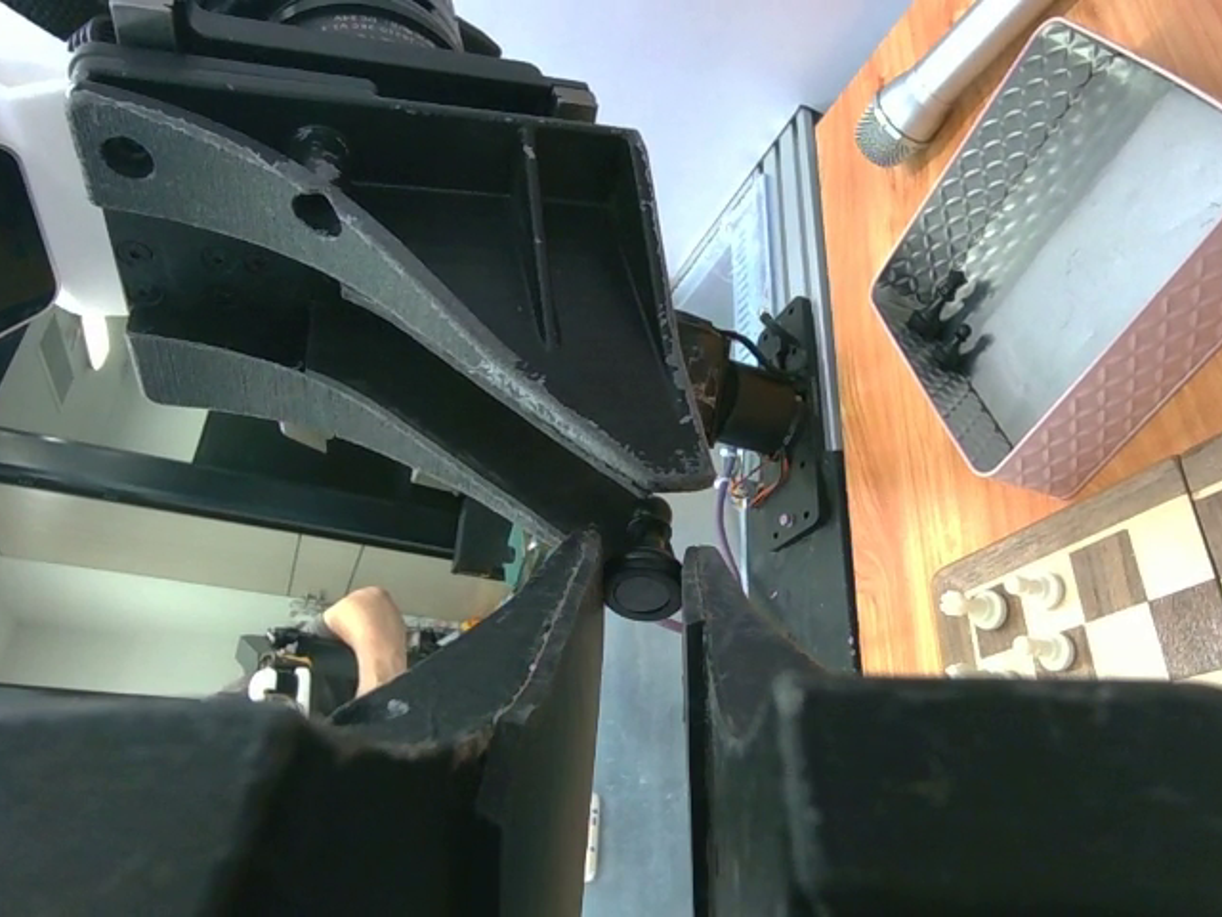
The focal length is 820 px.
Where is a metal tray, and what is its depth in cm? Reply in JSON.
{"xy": [1121, 211], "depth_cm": 39.3}
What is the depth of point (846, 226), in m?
0.64
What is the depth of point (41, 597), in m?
3.76
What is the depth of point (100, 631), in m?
3.79
